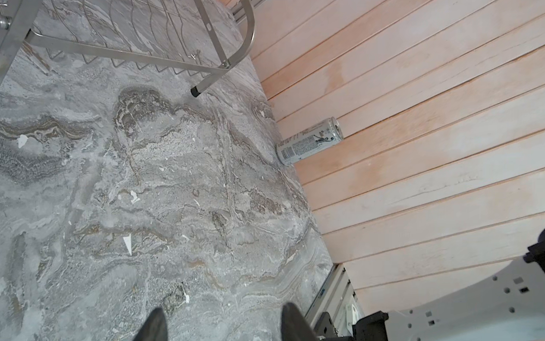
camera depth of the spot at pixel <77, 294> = 8.9 in
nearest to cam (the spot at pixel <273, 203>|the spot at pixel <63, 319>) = the spot at pixel <63, 319>
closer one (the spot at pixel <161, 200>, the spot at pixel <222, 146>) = the spot at pixel <161, 200>
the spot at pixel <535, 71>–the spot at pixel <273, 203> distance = 22.6 in
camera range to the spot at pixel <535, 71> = 26.2 in
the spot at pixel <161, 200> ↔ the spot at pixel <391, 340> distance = 14.8 in
